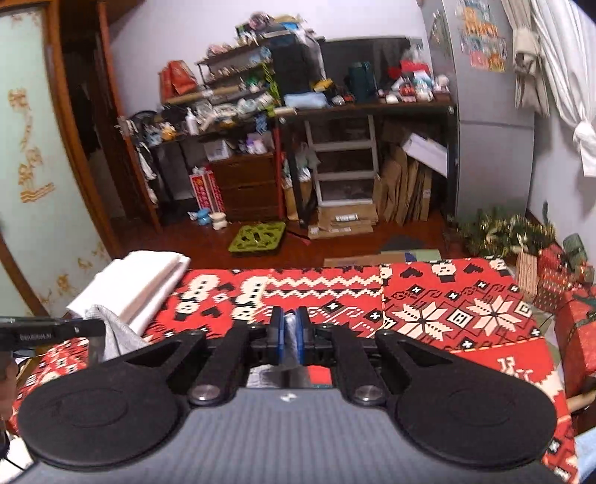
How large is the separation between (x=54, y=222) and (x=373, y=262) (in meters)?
1.90

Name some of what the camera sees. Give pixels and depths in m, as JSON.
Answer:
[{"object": "table", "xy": [447, 298], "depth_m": 0.404}]

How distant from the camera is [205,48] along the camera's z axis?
1695 millimetres

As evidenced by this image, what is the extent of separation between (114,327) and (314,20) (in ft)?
6.68

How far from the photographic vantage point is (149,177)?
1.89 metres

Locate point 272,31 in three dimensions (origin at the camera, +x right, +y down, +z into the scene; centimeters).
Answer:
(-9.7, -133.6, 135.1)

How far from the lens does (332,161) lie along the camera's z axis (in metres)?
1.83

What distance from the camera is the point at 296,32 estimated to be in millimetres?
1327

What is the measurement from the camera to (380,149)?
5.547 feet

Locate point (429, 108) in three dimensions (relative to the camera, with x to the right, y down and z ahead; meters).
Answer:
(0.748, -0.713, 1.189)

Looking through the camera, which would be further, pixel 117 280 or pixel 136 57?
pixel 136 57

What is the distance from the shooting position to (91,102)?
204.9 centimetres

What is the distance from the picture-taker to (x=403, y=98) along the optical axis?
1.24 m

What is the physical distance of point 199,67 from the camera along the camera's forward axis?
1798 mm

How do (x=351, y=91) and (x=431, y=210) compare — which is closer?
(x=351, y=91)

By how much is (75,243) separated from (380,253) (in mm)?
1884

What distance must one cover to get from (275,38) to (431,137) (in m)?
1.08

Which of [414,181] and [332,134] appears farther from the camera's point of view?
[332,134]
